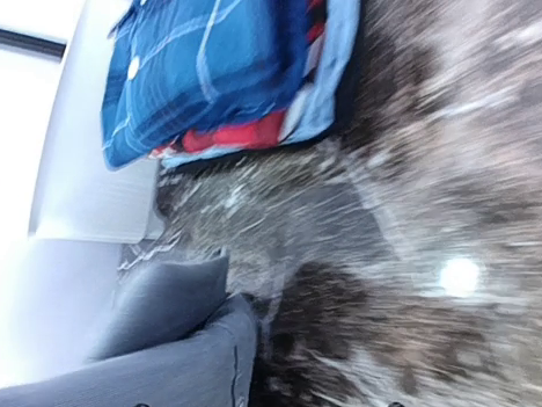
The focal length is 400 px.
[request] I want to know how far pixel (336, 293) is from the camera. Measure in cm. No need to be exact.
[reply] 22 cm
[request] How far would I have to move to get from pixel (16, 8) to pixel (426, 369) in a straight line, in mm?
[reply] 711 mm
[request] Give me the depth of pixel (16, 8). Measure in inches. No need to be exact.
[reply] 20 in
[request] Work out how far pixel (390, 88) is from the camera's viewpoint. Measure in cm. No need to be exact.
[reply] 21 cm
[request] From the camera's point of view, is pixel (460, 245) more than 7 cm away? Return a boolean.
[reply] true
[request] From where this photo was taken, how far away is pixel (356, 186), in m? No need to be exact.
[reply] 0.22 m
